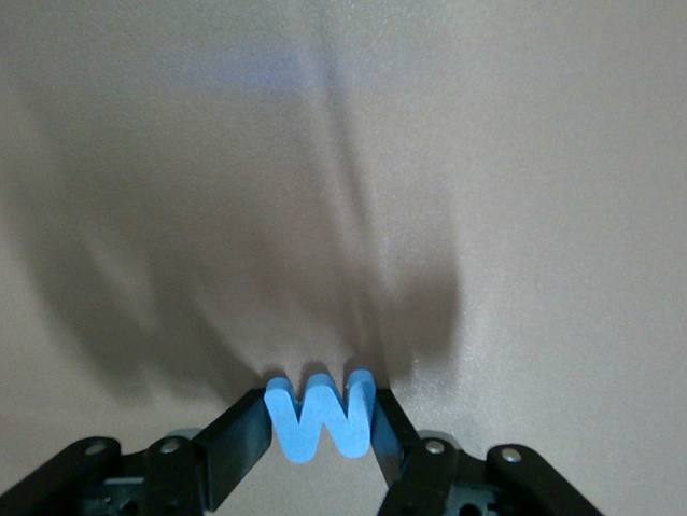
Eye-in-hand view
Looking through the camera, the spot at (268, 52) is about 4.7 inches away.
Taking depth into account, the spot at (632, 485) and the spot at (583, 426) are 1.4 inches apart.
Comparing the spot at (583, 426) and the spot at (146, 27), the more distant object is the spot at (583, 426).
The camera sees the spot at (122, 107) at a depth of 4.8 inches.
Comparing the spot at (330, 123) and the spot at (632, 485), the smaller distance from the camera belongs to the spot at (330, 123).
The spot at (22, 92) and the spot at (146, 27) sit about 1.6 inches from each other.
